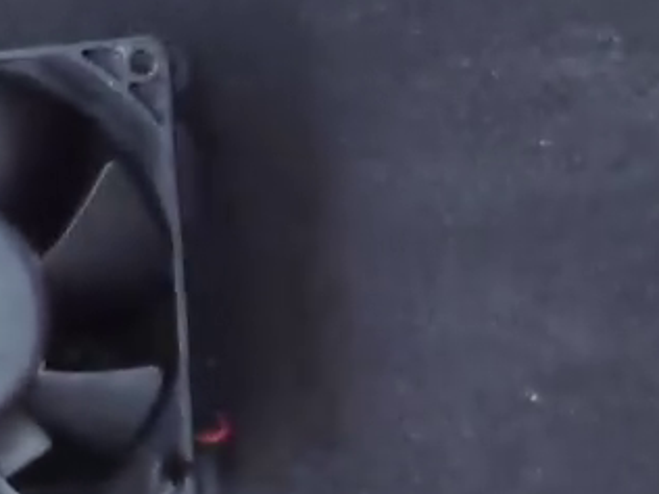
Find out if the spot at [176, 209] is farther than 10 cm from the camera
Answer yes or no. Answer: yes
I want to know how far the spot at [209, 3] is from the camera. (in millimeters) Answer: 221 mm
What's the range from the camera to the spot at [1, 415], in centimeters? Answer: 20.1 cm
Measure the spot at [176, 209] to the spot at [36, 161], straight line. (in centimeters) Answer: 2.7 cm
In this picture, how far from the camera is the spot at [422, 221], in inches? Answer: 8.8 in
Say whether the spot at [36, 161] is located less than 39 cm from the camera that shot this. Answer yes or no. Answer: yes
